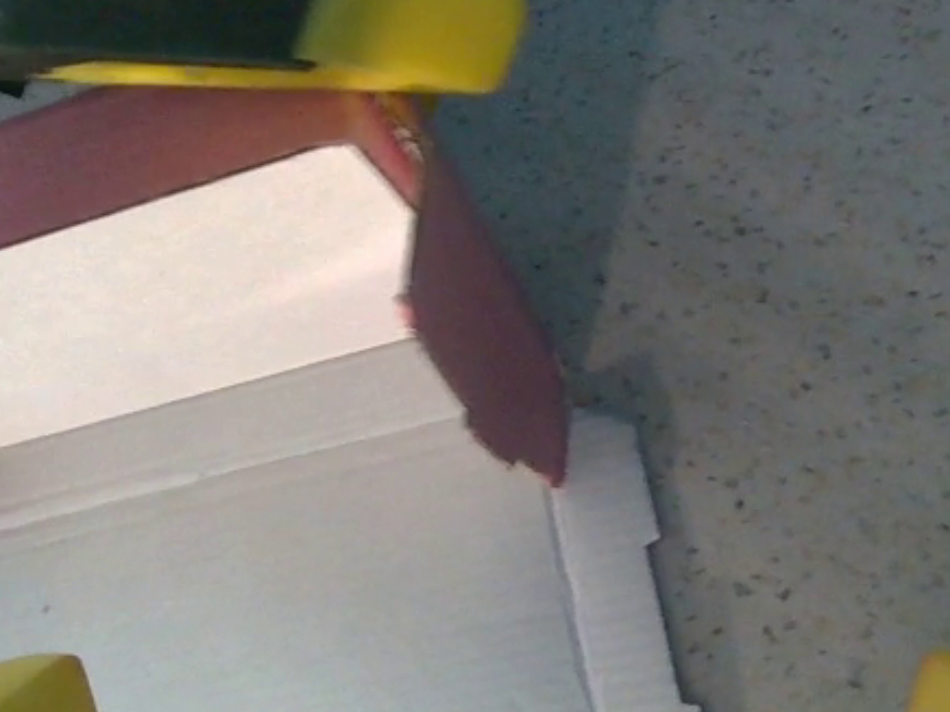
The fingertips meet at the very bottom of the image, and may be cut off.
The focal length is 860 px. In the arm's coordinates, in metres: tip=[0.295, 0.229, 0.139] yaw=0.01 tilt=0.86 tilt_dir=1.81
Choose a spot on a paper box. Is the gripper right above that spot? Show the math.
Paper box: pixel (223, 329)
Where the gripper would land: (631, 707)
Error right in the image ≈ -0.097 m
Error up in the image ≈ 0.095 m
Image right, in the arm's axes = (cos(yaw), sin(yaw)) = (cos(0.01), sin(0.01)) = (1.000, 0.010)
Image up, in the arm's axes = (-sin(yaw), cos(yaw)) = (-0.010, 1.000)
Move = error right * image right + error up * image up = -0.097 * (1.000, 0.010) + 0.095 * (-0.010, 1.000) = (-0.098, 0.094) m
Goal = tip + move = (0.295, 0.229) + (-0.098, 0.094) = (0.197, 0.323) m
Length of the move = sqrt((-0.098)^2 + 0.094^2) = 0.136 m
Lined up (within 0.02 m)? 0.136 >= 0.02, so no
